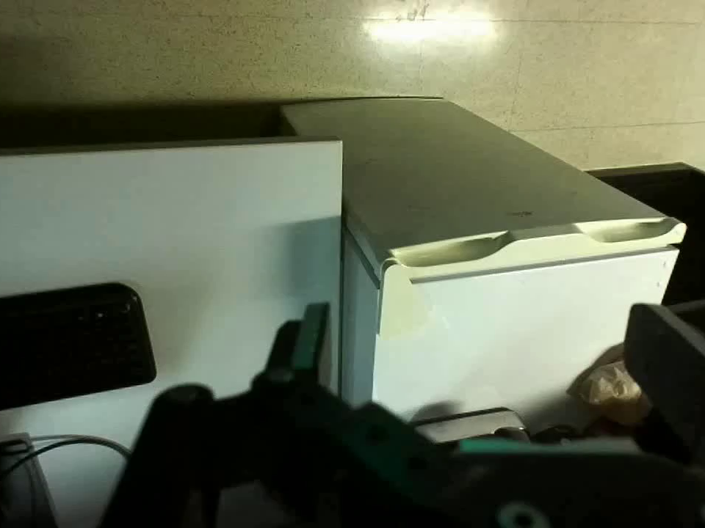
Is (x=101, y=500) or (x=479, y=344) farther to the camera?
(x=101, y=500)

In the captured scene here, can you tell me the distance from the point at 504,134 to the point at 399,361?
26.40 inches

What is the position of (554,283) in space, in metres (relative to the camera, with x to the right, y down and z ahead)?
(0.299, 0.029, 0.782)

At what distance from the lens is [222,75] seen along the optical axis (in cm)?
135.0

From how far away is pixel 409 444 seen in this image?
89 millimetres

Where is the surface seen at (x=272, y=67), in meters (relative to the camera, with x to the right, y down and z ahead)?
(-0.200, -0.496, 1.368)

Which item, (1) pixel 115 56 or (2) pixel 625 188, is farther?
(2) pixel 625 188

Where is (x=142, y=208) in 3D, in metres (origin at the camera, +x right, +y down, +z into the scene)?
(-0.275, -0.073, 0.726)

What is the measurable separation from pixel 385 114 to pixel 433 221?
63.9cm

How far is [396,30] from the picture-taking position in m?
1.40

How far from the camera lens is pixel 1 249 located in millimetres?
709

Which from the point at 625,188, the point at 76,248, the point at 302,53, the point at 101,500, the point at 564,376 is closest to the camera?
the point at 76,248

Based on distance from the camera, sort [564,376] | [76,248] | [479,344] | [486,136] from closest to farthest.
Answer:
[76,248] < [479,344] < [564,376] < [486,136]

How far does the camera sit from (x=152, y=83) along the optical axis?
132.1 cm

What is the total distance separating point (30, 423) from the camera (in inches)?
34.09

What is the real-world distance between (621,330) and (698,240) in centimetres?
111.1

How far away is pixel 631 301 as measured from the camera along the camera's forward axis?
840mm

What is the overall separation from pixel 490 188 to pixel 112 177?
1.883 ft

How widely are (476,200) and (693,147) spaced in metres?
1.43

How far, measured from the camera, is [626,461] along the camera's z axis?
0.09 m

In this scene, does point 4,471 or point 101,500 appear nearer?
point 4,471

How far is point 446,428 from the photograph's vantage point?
0.84 metres

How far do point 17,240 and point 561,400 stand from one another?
0.85 m
